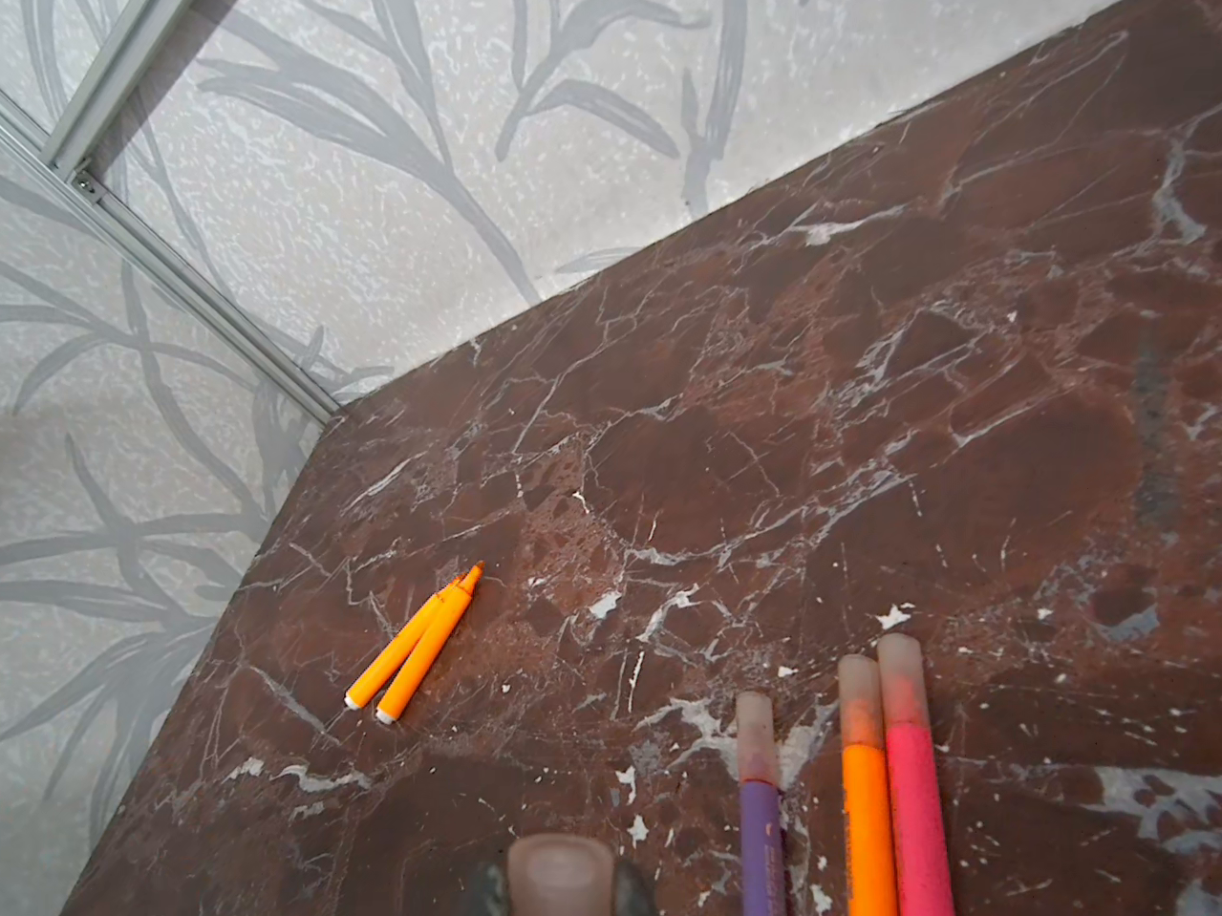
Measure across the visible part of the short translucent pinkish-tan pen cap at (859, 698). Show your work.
Actual span ≈ 3.3 cm
Endpoints: (858, 656), (862, 744)
Apparent span = √((862 - 858)² + (744 - 656)²) = 88 px
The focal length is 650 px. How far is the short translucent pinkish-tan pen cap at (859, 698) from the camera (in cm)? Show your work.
Depth = focal length · actual span / apparent span = 650 · 3.3 / 88 = 24.4 cm
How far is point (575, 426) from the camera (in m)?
0.510
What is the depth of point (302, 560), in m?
0.692
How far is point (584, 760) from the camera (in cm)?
33.2
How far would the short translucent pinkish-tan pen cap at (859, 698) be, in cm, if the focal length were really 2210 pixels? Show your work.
Depth = focal length · actual span / apparent span = 2210 · 3.3 / 88 = 82.9 cm
